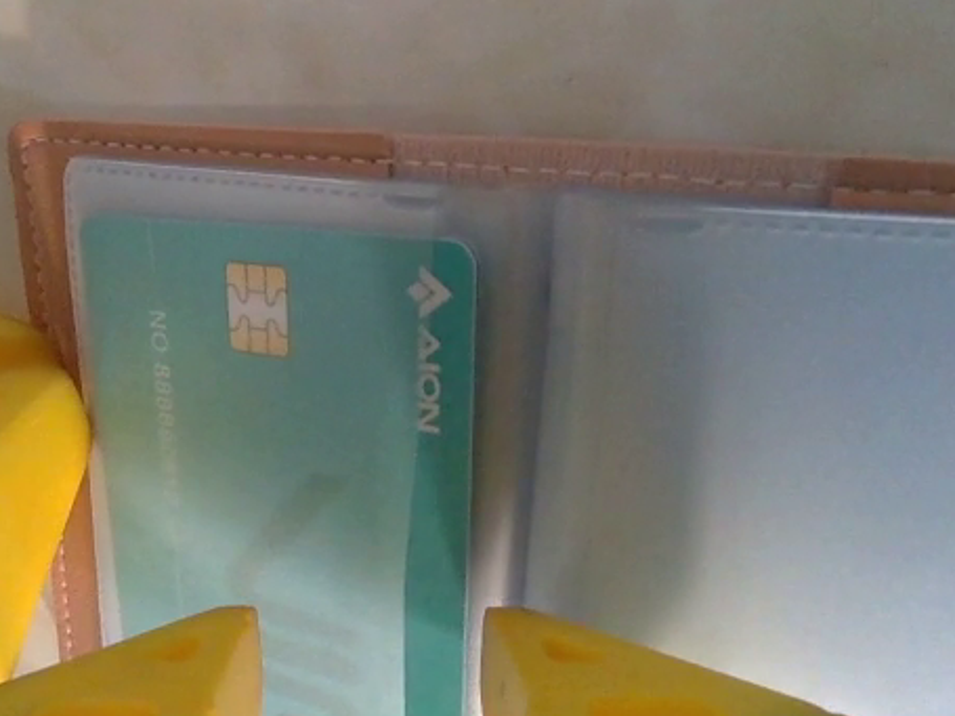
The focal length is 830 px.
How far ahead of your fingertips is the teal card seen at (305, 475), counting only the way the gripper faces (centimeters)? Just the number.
1.6
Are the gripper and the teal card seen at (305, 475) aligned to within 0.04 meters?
Yes.
